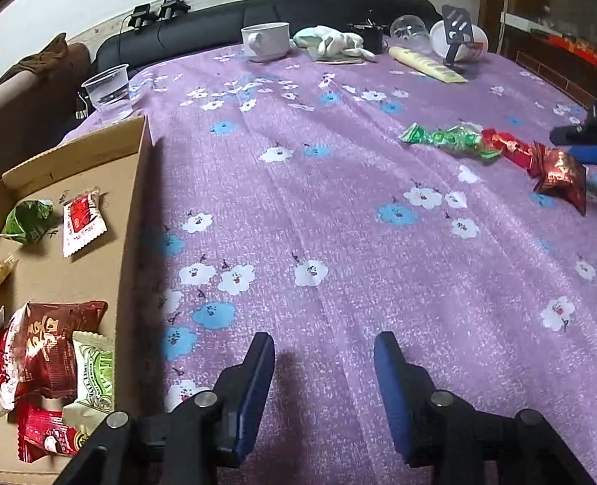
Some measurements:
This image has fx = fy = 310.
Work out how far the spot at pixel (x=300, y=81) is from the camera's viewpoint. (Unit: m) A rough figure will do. 0.37
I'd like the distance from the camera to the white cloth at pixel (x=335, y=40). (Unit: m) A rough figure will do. 0.42
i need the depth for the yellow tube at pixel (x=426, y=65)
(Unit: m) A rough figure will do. 0.39
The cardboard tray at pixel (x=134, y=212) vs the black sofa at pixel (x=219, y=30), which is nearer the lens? cardboard tray
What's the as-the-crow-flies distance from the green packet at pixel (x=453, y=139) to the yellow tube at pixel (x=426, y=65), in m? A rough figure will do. 0.26
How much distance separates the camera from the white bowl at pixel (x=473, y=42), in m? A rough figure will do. 0.38
